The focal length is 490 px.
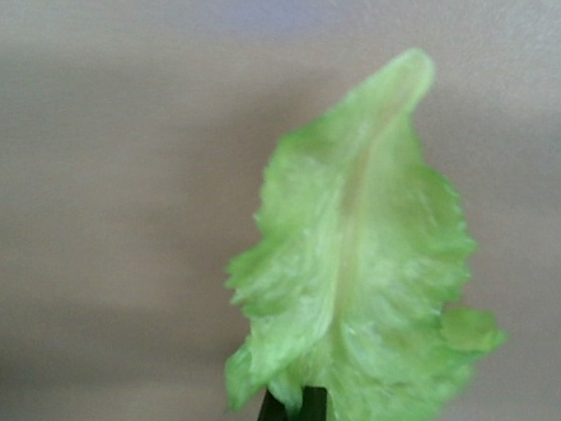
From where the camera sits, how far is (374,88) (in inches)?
6.11

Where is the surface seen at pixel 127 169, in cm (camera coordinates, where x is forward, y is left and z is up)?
(17.4, 5.1, 1.4)

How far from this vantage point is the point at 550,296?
186 mm

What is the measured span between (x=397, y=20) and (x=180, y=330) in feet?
0.446

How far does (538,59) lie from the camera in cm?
15.8

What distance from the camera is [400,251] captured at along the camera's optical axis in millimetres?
151

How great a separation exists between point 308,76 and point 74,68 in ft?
0.241

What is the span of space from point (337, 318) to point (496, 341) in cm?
8.0

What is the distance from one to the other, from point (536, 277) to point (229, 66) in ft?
0.456

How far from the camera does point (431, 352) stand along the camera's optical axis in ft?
0.523

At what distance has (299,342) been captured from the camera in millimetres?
151

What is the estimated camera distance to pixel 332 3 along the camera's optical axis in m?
0.155

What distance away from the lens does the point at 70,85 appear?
165 millimetres

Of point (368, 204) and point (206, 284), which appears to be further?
point (206, 284)

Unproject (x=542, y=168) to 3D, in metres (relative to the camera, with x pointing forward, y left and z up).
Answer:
(0.170, -0.095, 0.015)

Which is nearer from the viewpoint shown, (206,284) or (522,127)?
(522,127)

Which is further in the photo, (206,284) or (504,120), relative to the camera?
(206,284)

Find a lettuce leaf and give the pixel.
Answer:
(360, 300)
